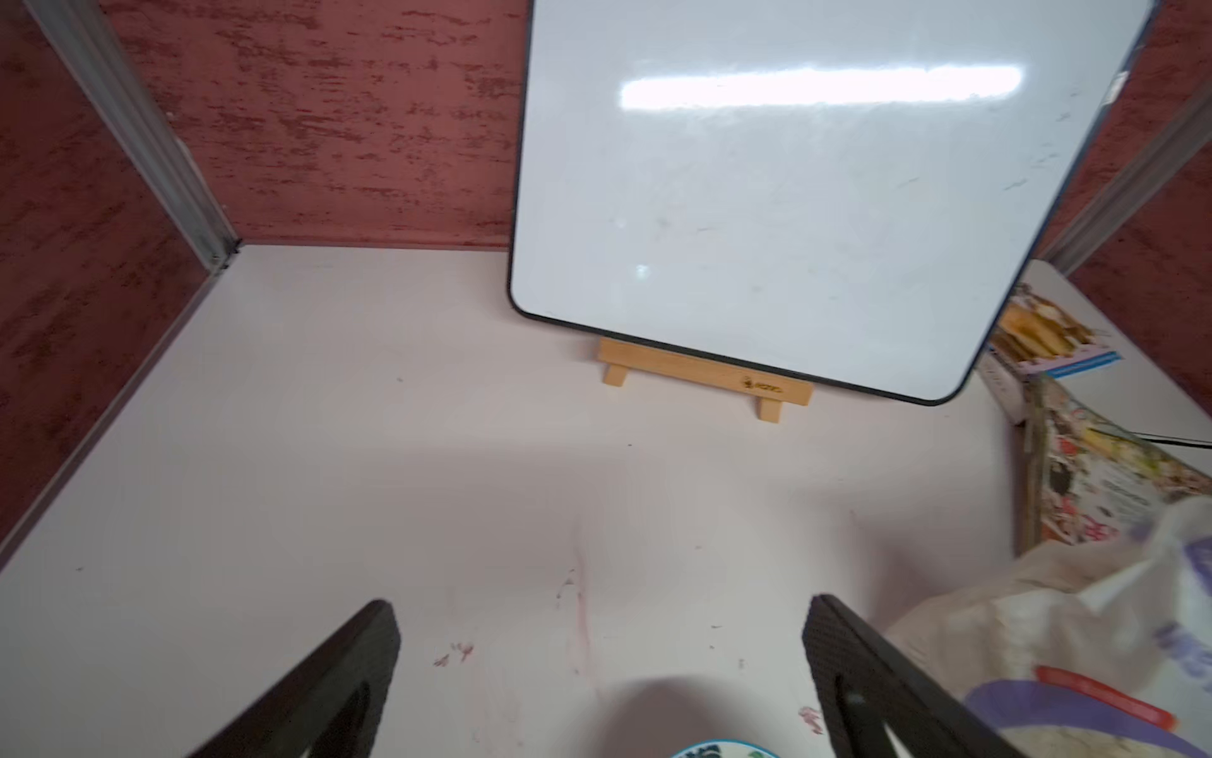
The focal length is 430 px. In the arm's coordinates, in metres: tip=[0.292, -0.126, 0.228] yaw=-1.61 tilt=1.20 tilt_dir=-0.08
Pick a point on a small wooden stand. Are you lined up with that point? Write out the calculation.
Small wooden stand: at (776, 390)
Where the gripper would land if it went straight down: (570, 722)
Error right in the image ≈ 0.170 m
Error up in the image ≈ 0.214 m
Image right, in the arm's axes = (cos(yaw), sin(yaw)) = (cos(-1.61), sin(-1.61)) = (-0.039, -0.999)
Image up, in the arm's axes = (-sin(yaw), cos(yaw)) = (0.999, -0.039)
Move = error right · image right + error up · image up = 0.170 · (-0.039, -0.999) + 0.214 · (0.999, -0.039) = (0.207, -0.178) m
Target = tip + move = (0.292, -0.126) + (0.207, -0.178) = (0.499, -0.304) m
Distance to move = √(0.207² + (-0.178)²) = 0.273 m
Lined up (within 0.02 m)? 0.273 ≥ 0.02, so no
